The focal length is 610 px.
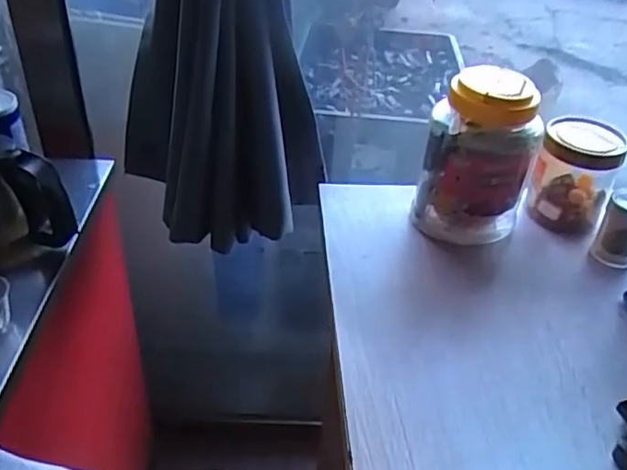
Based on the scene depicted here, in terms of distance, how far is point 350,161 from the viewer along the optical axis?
1.29 m

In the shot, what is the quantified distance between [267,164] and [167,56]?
15.5 centimetres

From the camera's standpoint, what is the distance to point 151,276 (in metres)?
1.40

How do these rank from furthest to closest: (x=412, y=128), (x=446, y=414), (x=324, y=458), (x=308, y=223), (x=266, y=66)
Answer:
1. (x=324, y=458)
2. (x=412, y=128)
3. (x=308, y=223)
4. (x=266, y=66)
5. (x=446, y=414)

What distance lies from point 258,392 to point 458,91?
1.08 meters

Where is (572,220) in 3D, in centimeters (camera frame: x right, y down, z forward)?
(29.3, -1.7, 67.8)

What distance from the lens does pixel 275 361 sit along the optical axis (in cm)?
147.2

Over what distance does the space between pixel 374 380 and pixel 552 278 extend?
26.2 centimetres

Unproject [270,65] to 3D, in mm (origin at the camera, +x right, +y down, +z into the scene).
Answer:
(-40, -157, 567)

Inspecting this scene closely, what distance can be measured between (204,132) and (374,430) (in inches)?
15.48

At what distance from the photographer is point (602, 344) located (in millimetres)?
553

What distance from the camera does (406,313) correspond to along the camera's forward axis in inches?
22.74

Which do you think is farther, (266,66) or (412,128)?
(412,128)

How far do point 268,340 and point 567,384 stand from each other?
3.301 ft

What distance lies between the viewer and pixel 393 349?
0.53m

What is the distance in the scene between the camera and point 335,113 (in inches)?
48.35

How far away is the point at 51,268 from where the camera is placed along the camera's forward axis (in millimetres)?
679

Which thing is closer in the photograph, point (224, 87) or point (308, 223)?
point (224, 87)

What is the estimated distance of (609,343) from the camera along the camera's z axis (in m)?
0.55

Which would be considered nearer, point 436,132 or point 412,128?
point 436,132

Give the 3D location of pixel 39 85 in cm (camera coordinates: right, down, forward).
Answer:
(-36.1, -19.8, 82.4)

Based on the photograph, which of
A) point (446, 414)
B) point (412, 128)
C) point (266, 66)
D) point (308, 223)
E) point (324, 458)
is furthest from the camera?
point (324, 458)

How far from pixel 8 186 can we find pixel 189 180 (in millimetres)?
203
